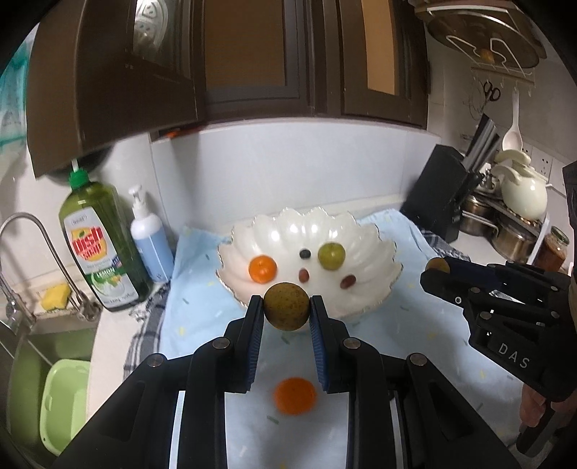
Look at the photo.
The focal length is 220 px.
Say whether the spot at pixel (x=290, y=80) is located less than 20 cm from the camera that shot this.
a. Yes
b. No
b. No
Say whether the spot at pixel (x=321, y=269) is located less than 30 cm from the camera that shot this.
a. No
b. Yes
a. No
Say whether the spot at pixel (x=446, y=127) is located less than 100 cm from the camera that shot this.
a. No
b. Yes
b. Yes
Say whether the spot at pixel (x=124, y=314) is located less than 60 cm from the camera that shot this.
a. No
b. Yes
b. Yes
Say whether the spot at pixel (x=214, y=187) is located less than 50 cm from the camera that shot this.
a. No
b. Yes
b. Yes
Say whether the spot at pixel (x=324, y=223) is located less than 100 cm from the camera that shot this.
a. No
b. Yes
b. Yes
